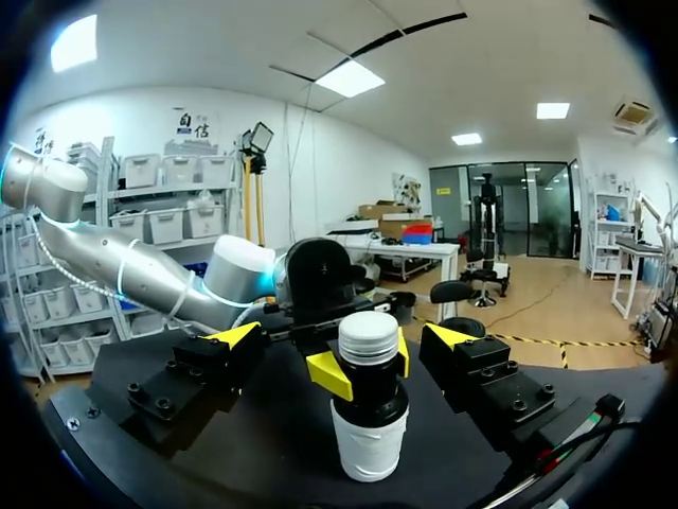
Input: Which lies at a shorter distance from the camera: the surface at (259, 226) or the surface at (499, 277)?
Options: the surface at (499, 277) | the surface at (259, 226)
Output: the surface at (259, 226)
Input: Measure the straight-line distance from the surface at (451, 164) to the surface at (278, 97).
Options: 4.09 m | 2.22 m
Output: 4.09 m
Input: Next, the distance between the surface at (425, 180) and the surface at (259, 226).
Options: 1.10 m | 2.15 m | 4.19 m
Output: 4.19 m
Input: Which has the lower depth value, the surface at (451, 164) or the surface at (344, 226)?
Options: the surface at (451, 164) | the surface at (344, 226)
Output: the surface at (344, 226)
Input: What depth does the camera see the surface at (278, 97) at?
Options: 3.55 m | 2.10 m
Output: 2.10 m
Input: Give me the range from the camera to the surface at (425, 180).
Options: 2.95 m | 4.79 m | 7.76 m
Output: 4.79 m
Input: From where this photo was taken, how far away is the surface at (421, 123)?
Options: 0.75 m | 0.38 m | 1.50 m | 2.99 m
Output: 2.99 m
